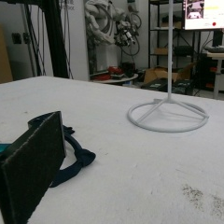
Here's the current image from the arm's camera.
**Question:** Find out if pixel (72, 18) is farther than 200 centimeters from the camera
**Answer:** yes

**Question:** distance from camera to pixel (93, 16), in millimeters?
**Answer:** The camera is 3082 millimeters from pixel (93, 16).

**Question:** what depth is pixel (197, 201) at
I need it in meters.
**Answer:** Around 0.166 meters.

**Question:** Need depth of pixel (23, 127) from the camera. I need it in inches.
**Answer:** It's about 13.1 inches away.

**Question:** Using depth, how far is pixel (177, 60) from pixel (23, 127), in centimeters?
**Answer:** Roughly 342.1 centimeters in a straight line.

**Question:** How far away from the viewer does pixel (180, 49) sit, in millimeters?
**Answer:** Approximately 3223 millimeters.

